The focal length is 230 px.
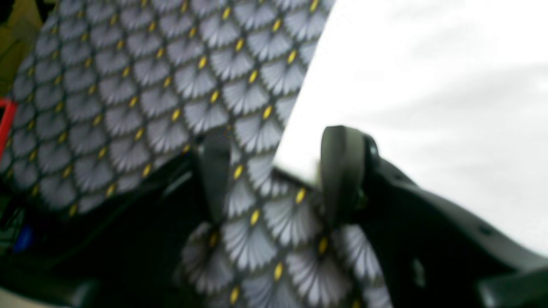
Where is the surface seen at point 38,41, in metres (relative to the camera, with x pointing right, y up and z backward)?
(-0.220, 0.105, -0.208)

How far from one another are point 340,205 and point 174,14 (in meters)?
0.192

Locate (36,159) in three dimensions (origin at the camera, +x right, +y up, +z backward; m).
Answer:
(-0.184, -0.002, -0.174)

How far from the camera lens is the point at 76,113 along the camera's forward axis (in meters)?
0.177

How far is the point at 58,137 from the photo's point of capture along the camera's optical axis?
0.174 metres

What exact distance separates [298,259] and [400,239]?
6.5 cm

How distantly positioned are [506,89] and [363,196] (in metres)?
0.110

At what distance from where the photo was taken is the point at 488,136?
11.8 cm

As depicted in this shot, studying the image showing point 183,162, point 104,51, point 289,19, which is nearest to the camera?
point 183,162

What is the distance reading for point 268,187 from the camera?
0.445 feet

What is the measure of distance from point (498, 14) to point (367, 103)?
0.302ft

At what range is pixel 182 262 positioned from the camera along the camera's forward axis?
13.3 cm

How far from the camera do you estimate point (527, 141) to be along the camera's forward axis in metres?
0.114

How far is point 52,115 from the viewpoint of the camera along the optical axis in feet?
0.595

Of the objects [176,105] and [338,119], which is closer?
[338,119]

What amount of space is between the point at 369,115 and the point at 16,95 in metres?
0.289

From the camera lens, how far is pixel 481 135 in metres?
0.119

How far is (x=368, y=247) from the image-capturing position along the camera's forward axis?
118 mm

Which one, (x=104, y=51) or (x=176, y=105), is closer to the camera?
(x=176, y=105)

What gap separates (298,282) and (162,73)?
6.52 inches

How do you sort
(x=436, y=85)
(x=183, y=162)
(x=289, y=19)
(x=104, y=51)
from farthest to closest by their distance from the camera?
(x=104, y=51), (x=289, y=19), (x=436, y=85), (x=183, y=162)

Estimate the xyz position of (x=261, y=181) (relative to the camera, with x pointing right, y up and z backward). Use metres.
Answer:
(-0.010, -0.015, -0.137)

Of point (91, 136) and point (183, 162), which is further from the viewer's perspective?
point (91, 136)
